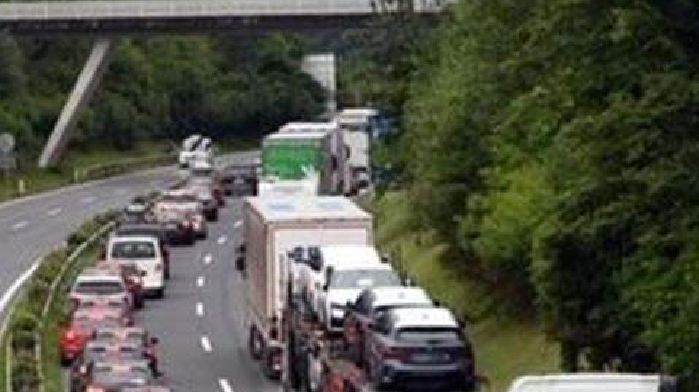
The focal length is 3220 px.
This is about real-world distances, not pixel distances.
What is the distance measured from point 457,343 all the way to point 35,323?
2518 cm

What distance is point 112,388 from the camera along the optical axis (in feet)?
206

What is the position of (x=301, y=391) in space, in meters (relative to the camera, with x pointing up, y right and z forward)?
(-3.88, -0.95, 63.79)

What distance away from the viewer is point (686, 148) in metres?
57.4

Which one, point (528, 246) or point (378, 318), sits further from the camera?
point (528, 246)

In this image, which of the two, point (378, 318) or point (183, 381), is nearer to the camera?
point (378, 318)

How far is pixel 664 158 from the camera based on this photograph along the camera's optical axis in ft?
189

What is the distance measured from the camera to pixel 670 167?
57160 millimetres

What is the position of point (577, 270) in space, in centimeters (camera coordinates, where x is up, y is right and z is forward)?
(-143, 435, 6152)

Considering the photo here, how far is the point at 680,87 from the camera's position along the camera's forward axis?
2305 inches

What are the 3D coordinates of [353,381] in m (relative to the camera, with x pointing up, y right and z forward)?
(-3.23, 0.08, 56.04)

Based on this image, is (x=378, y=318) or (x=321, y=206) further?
(x=321, y=206)

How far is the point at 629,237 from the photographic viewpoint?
5911 centimetres

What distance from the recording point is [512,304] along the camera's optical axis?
79318 mm

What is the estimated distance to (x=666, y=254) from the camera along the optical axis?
5705cm

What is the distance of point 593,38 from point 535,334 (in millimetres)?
12308

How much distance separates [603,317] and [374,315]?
5684 mm

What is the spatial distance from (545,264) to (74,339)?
16.5m

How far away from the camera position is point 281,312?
7134 centimetres

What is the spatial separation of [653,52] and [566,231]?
387 centimetres

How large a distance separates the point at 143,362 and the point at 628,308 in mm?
13630
